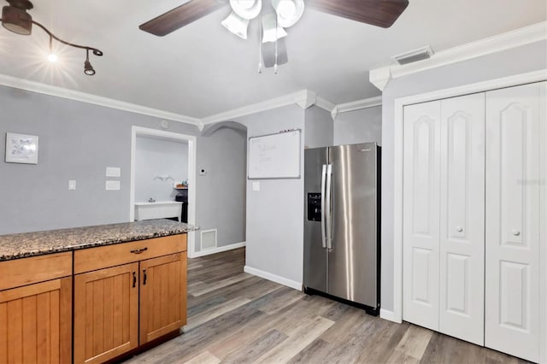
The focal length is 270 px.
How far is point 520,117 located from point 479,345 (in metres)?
1.83

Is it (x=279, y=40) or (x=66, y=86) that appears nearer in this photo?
(x=279, y=40)

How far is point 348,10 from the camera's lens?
129cm

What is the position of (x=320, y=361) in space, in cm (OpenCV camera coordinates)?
(35, 133, 200)

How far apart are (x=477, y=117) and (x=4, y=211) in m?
4.77

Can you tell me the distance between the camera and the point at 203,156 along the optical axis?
4.86 metres

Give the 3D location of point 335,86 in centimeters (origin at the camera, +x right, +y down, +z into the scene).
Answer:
(72, -111, 313)

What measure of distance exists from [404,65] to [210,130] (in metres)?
3.26

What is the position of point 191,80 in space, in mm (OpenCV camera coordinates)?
(-912, -1120, 2971)

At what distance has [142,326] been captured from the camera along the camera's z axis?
2.02 meters

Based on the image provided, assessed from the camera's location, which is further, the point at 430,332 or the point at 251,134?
the point at 251,134

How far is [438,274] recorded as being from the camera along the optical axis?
7.77ft

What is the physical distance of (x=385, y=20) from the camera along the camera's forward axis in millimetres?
1357

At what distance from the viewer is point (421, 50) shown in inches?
88.6

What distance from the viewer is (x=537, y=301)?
196cm

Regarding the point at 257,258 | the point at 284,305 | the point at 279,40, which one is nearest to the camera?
the point at 279,40

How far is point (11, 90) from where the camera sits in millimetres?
3027

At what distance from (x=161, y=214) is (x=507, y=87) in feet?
19.1

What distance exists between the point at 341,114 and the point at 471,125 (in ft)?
6.19

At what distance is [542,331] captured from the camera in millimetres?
1938

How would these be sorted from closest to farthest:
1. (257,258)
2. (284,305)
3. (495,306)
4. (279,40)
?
(279,40), (495,306), (284,305), (257,258)

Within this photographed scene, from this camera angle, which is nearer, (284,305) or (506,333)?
(506,333)

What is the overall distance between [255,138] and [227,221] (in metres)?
2.06
